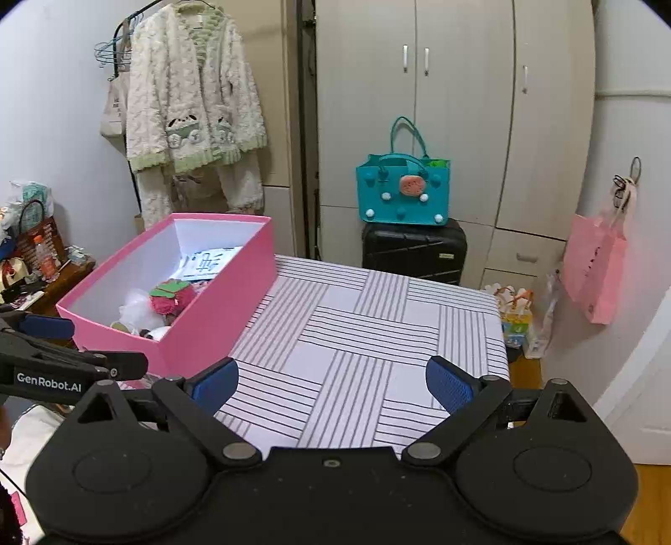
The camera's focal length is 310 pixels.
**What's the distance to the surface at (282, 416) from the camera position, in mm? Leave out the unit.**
312

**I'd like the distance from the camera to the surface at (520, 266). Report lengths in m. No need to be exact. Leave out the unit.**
1.14

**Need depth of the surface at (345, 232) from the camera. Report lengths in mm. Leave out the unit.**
1260

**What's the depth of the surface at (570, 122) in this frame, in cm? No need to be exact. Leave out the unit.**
75

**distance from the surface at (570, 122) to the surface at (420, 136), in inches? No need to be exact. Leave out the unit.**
24

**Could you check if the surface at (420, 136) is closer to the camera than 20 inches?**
no

